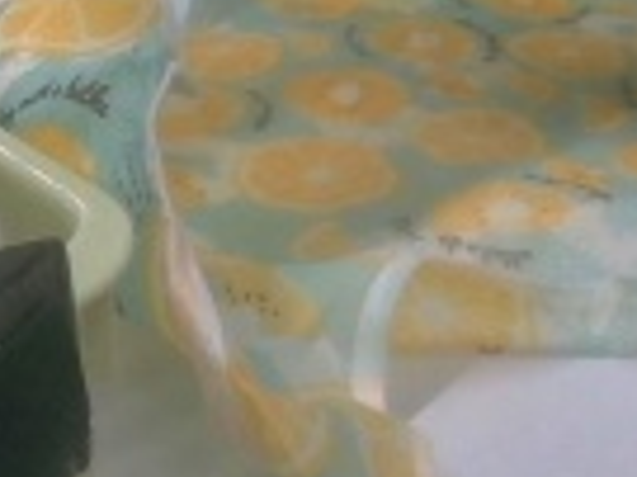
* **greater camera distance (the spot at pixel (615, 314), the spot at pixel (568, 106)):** the spot at pixel (568, 106)
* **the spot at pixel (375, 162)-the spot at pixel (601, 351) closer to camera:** the spot at pixel (601, 351)
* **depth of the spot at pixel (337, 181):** 11.4 in
